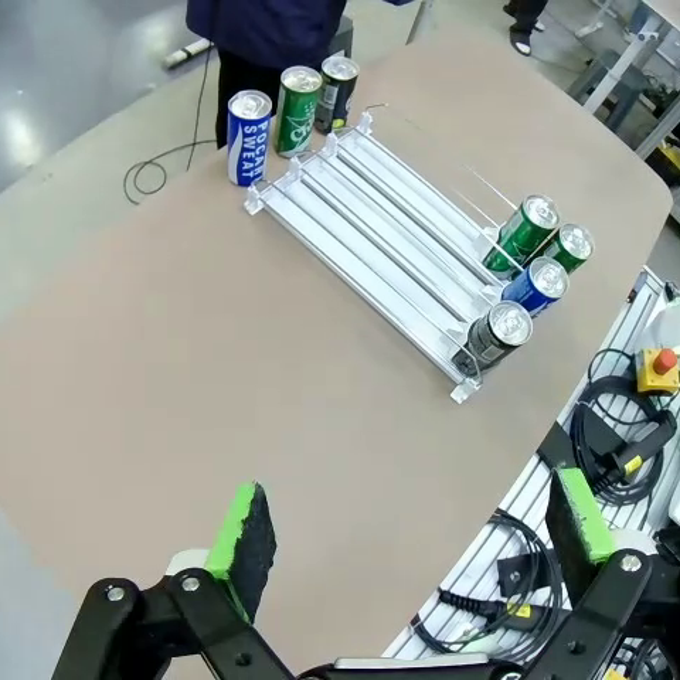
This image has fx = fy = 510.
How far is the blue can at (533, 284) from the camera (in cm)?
56.8
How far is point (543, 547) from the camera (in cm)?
70.8
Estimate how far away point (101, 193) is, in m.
1.606
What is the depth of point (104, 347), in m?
0.546
